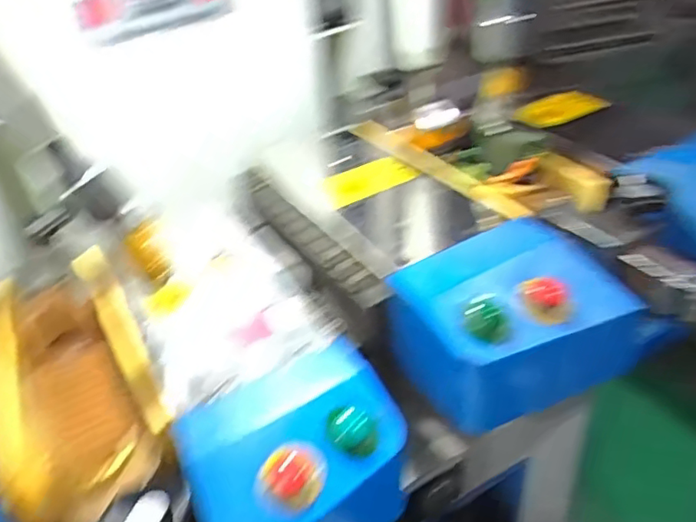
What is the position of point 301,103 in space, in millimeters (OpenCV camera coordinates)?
(-96, -322, 1201)

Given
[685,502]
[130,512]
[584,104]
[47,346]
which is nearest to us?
[130,512]

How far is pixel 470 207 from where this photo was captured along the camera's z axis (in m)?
0.772

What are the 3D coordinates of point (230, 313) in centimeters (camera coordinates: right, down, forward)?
(-23.1, 10.4, 115.5)

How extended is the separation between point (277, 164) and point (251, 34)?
292 millimetres

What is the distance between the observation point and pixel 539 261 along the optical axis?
677 millimetres

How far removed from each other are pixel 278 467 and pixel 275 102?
831mm

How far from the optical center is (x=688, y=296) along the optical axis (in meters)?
0.659

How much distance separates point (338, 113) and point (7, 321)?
718mm

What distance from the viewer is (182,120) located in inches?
46.55

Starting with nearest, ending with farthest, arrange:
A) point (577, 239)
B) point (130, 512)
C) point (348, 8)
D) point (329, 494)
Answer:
point (130, 512) → point (329, 494) → point (577, 239) → point (348, 8)

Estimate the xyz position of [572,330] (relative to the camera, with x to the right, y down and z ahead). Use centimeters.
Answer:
(23.5, 7.3, 62.6)

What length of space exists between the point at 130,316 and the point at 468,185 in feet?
1.644

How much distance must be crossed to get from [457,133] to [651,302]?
39.7cm

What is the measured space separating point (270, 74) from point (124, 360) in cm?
67.7

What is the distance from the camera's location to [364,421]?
1.930 ft

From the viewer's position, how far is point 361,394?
0.608 metres

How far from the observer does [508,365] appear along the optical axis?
606mm

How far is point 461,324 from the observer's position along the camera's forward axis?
613 mm

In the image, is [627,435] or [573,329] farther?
[627,435]

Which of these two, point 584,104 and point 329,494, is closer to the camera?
point 329,494

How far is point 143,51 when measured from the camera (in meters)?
1.049
